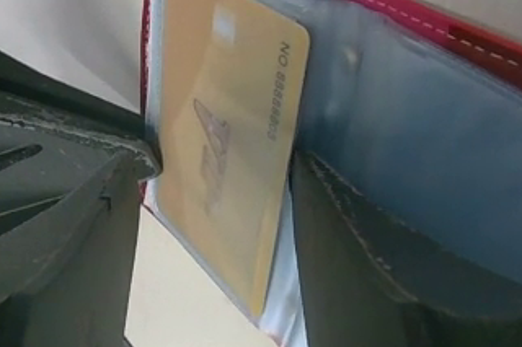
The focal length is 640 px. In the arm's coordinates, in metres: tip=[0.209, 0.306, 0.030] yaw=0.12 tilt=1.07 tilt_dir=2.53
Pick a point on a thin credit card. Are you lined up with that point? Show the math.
Thin credit card: pixel (232, 52)
Going straight down, the gripper lands at: (256, 153)
Error right in the image ~ -0.008 m
Error up in the image ~ 0.024 m
Image right, in the arm's axes = (cos(yaw), sin(yaw)) = (cos(0.12), sin(0.12)) = (0.993, 0.120)
Image up, in the arm's axes = (-sin(yaw), cos(yaw)) = (-0.120, 0.993)
Move = error right * image right + error up * image up = -0.008 * (0.993, 0.120) + 0.024 * (-0.120, 0.993) = (-0.011, 0.023) m
Target = tip + move = (0.209, 0.306) + (-0.011, 0.023) = (0.198, 0.329) m
Length of the move = sqrt((-0.011)**2 + 0.023**2) = 0.025 m
Lined up (within 0.02 m)? 0.025 >= 0.02, so no
